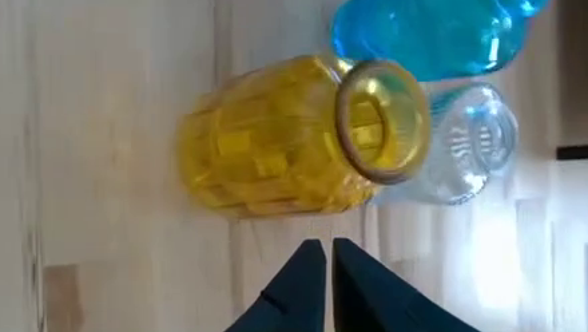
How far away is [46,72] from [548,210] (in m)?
0.358

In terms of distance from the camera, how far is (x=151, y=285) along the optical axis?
0.197 metres

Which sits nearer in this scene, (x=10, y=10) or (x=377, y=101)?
(x=377, y=101)

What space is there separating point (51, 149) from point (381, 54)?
0.156 metres

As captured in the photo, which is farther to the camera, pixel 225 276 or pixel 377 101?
pixel 225 276

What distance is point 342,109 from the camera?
11.8 cm

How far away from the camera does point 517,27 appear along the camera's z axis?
0.187 m

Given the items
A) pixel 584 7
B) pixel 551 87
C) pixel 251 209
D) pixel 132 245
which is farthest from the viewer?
pixel 584 7

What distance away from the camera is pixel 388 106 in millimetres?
124

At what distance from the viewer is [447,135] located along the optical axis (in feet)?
0.629

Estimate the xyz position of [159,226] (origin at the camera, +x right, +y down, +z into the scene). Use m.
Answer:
(-0.063, 0.028, 0.200)

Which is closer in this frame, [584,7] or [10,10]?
[10,10]

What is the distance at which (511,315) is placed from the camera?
12.63 inches

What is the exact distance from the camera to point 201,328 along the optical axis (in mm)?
207

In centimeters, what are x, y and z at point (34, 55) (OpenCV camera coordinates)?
(-10.8, -4.6, 17.9)

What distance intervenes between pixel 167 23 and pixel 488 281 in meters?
0.271

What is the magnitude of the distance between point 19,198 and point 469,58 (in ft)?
0.649

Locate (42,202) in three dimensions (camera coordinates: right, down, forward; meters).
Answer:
(-0.105, 0.015, 0.177)

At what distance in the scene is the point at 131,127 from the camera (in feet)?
0.644

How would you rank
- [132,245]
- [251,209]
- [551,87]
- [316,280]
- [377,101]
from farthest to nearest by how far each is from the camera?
1. [551,87]
2. [132,245]
3. [251,209]
4. [377,101]
5. [316,280]

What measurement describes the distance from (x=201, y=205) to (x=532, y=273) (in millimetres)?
271

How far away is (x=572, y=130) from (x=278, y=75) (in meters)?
0.326

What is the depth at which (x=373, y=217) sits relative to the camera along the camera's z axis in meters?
0.262
